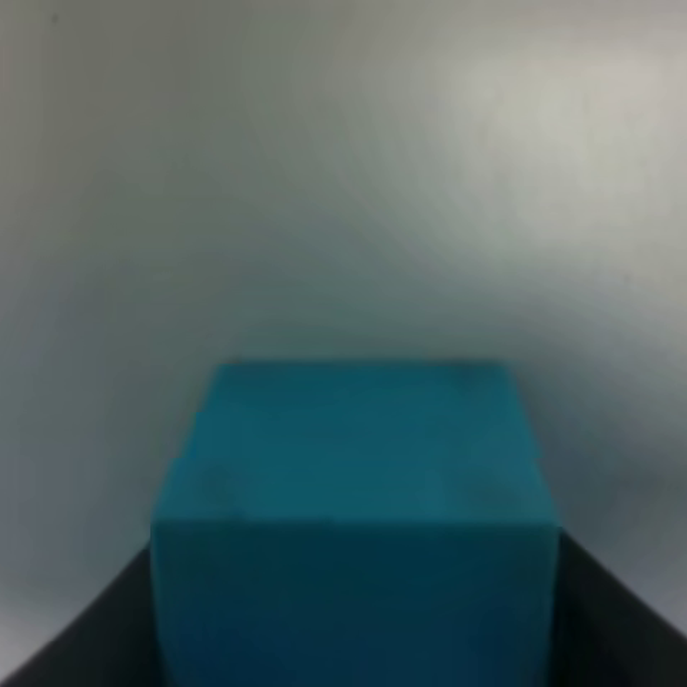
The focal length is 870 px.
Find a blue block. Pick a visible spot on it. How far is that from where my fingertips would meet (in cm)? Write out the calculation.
Where the fingertips would meet: at (365, 560), depth ≈ 12.4 cm
Blue block: at (357, 528), depth ≈ 8.9 cm
Ahead = object depth − fingertip depth = 8.9 − 12.4 = -3.5 cm
Right of the fingertips ≈ -0.2 cm
Down from the fingertips ≈ -1.2 cm
Distance = √(ahead² + right² + down²) = √((-3.5)² + (-0.2)² + (-1.2)²) = 3.7 cm
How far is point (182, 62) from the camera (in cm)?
10.7
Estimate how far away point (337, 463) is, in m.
0.099
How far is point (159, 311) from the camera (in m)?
0.122
